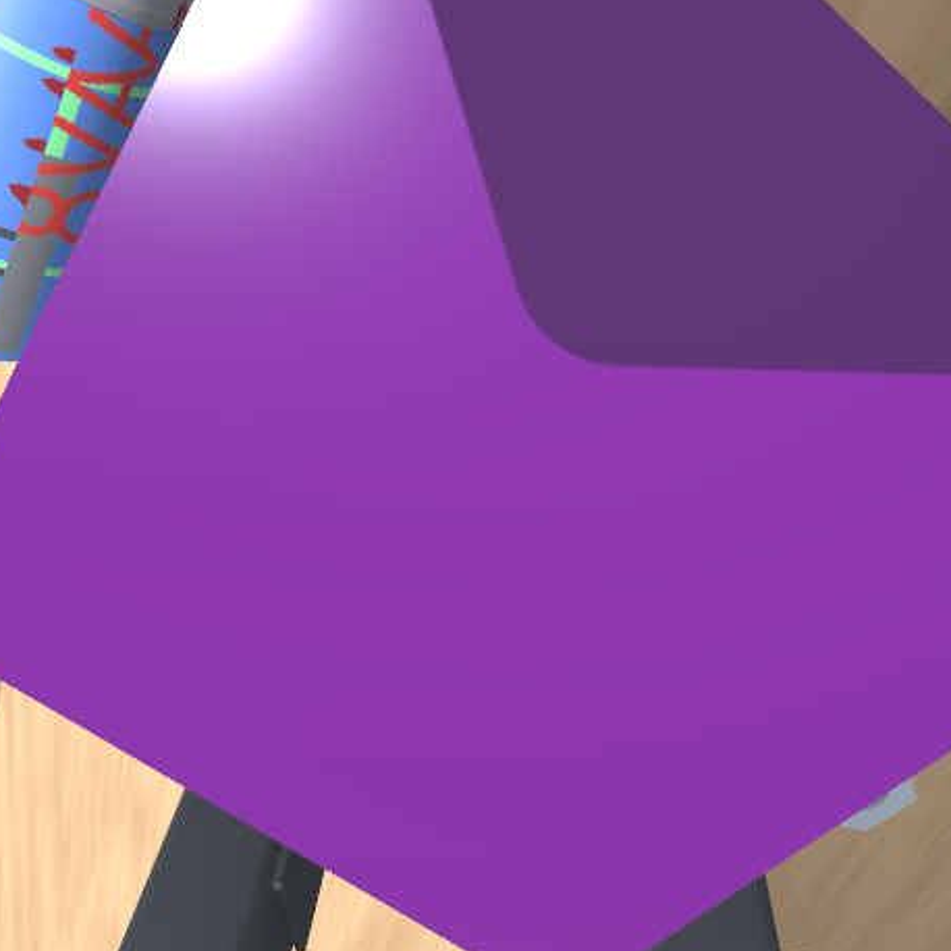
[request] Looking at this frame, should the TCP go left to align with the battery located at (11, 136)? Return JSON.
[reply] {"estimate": true}
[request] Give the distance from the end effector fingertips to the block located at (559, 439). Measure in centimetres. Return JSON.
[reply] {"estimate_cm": 7.5}
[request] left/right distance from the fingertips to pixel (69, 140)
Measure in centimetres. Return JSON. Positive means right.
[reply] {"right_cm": -3.8}
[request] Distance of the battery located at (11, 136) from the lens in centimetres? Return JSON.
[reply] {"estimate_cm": 8.0}
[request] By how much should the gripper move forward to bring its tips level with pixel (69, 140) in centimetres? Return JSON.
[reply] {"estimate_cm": 1.7}
